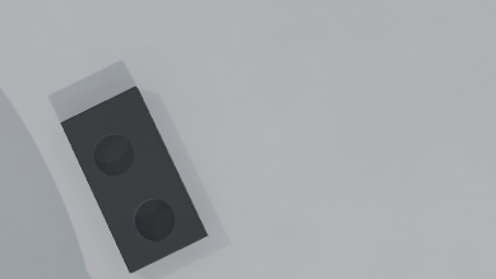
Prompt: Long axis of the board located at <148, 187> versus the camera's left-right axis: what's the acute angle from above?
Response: 64 degrees

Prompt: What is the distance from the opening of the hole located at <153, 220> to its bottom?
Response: 0.7 centimeters

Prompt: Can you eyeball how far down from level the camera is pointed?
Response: 85 degrees

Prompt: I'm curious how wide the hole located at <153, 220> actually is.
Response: 1.6 centimeters

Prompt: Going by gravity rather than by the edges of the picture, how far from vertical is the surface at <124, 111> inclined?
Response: 90 degrees

